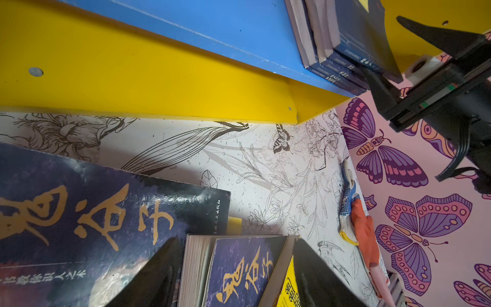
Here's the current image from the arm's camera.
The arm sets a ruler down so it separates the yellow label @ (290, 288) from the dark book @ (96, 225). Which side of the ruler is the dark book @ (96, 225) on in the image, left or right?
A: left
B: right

A: left

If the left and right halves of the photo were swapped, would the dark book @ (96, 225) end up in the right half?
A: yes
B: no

A: yes

